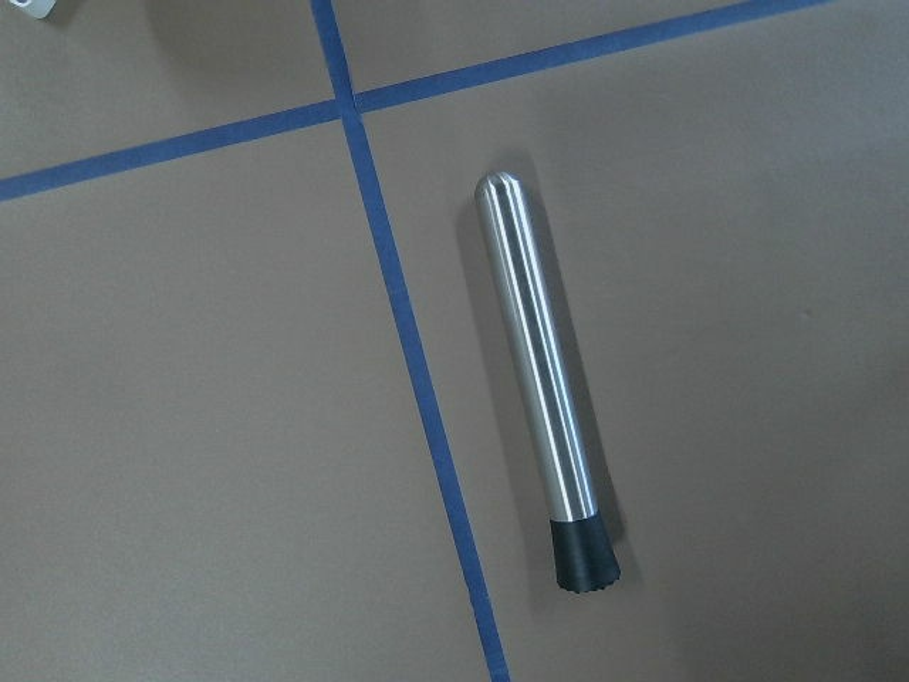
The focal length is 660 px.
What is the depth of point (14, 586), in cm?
32.5
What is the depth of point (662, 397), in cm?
34.6
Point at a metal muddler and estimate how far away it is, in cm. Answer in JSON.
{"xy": [585, 560], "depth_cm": 32.3}
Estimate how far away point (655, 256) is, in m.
0.341
